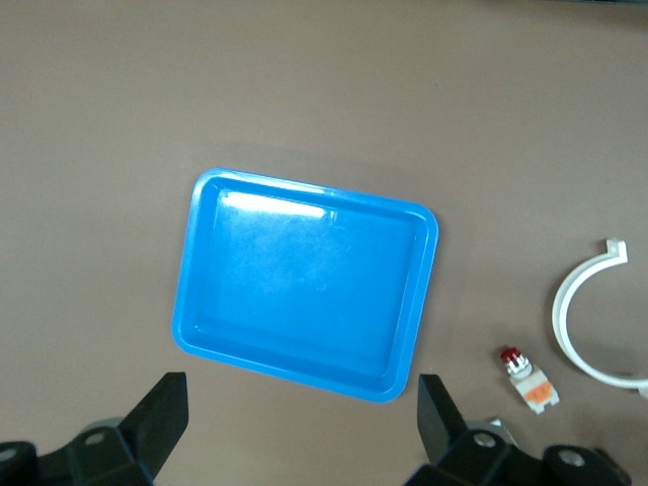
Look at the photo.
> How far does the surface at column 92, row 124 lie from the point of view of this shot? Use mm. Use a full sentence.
Along the camera's viewing axis, the surface at column 92, row 124 is 588 millimeters out.
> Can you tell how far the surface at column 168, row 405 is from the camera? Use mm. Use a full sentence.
Seen from the camera, the surface at column 168, row 405 lies at a depth of 134 millimeters.
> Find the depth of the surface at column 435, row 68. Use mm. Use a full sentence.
The distance between the lens and the surface at column 435, row 68 is 512 millimeters.
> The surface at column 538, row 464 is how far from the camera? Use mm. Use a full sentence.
The distance from the camera to the surface at column 538, row 464 is 101 millimeters.
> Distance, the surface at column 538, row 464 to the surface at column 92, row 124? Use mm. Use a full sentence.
The real-world distance between the surface at column 538, row 464 and the surface at column 92, row 124 is approximately 681 millimeters.
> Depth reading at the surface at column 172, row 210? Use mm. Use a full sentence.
The distance between the lens and the surface at column 172, row 210 is 575 millimeters.
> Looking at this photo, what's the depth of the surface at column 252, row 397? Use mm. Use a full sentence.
From the look of it, the surface at column 252, row 397 is 569 millimeters from the camera.
